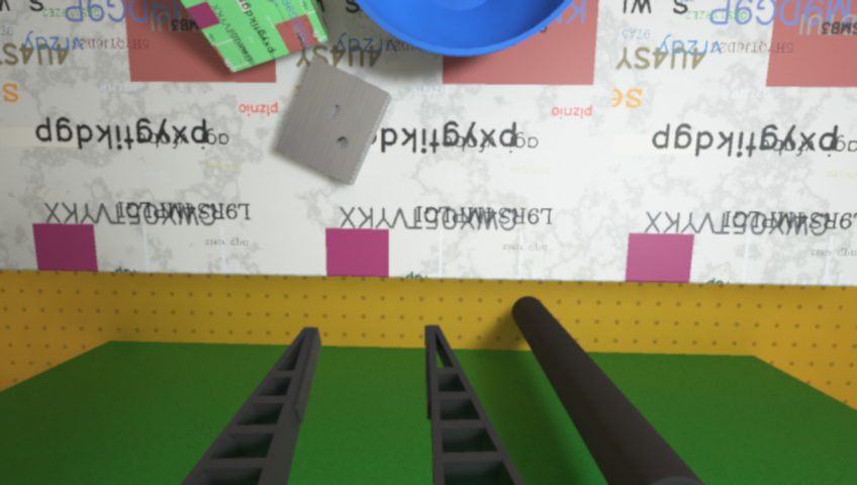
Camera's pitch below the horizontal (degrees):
82
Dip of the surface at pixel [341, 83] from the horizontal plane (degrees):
0
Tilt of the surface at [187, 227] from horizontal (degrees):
0
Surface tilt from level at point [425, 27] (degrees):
47
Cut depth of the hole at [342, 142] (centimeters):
1.3
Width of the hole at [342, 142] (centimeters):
1.1
